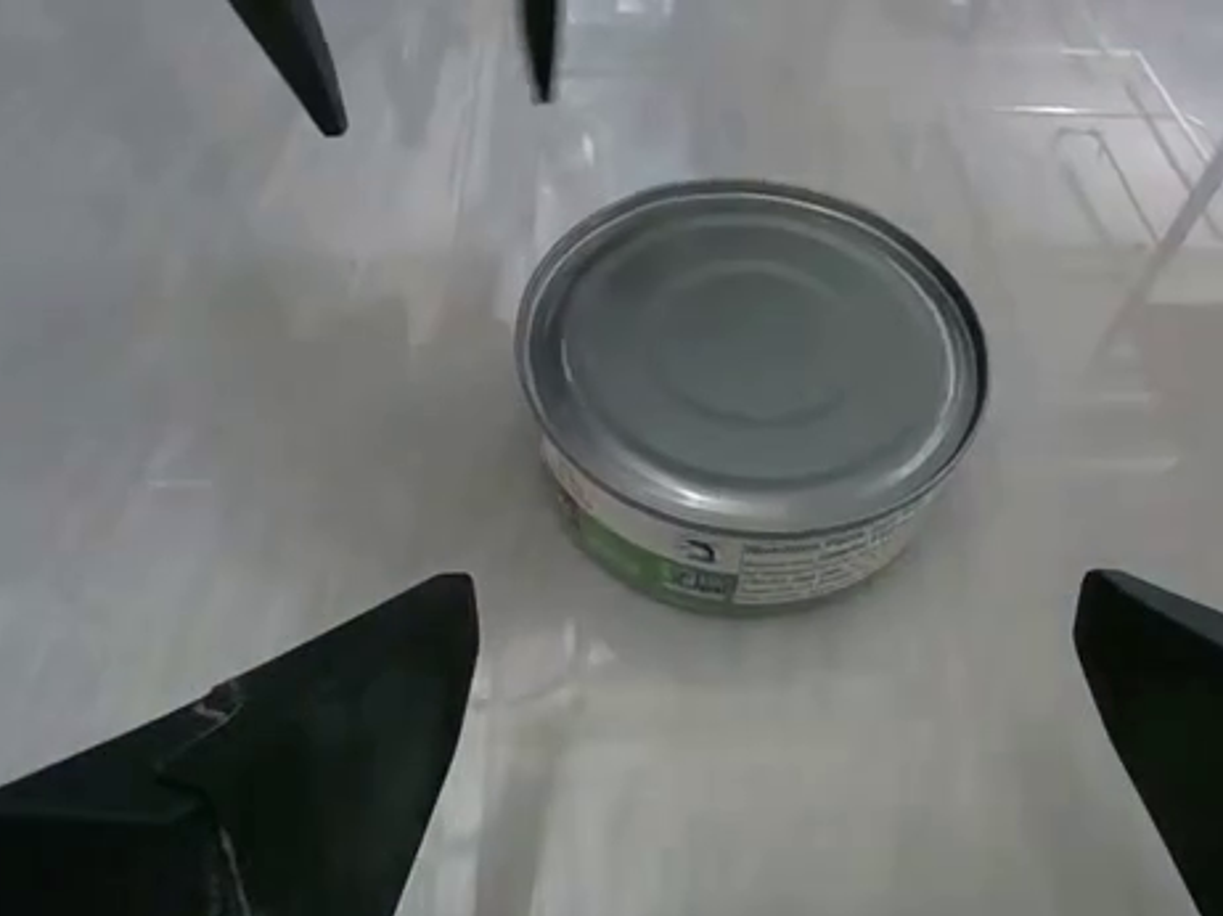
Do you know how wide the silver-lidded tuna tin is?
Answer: 0.083 m
